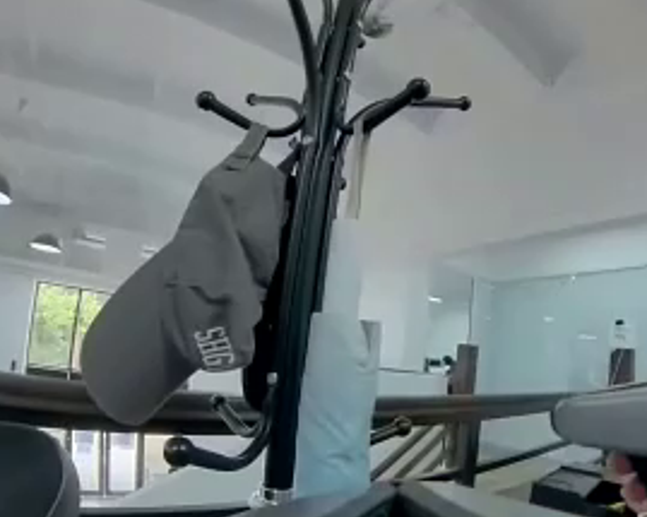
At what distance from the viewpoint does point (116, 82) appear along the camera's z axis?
368.6 cm

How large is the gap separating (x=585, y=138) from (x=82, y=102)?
200.71 inches

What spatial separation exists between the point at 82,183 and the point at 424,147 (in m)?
4.624

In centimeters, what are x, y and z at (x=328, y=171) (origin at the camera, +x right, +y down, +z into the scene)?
(0.4, -9.3, 39.0)

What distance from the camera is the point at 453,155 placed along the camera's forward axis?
3620 millimetres

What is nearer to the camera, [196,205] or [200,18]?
[196,205]

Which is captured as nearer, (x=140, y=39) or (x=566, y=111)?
(x=566, y=111)

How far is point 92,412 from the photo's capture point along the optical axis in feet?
1.742

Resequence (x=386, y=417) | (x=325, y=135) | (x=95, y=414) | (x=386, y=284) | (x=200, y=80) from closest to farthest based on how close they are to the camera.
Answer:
1. (x=325, y=135)
2. (x=95, y=414)
3. (x=386, y=417)
4. (x=200, y=80)
5. (x=386, y=284)

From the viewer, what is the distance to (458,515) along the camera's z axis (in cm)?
7.2

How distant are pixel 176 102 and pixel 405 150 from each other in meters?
2.683

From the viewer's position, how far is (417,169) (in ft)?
13.277

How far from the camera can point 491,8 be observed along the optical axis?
226.4cm

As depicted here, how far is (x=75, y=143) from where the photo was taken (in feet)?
14.213

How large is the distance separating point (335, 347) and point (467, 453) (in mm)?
973

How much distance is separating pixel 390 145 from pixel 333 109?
13.995 feet

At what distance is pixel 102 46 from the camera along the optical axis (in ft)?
10.612

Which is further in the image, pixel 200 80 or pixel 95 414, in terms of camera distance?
pixel 200 80

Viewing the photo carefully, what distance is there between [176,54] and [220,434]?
382.1 centimetres

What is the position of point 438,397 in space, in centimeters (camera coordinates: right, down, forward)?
(31.4, 38.9, 92.2)

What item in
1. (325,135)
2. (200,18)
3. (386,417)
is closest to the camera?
(325,135)

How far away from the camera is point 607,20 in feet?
6.481

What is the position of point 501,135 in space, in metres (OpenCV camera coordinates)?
(1.655, -1.218, 3.146)
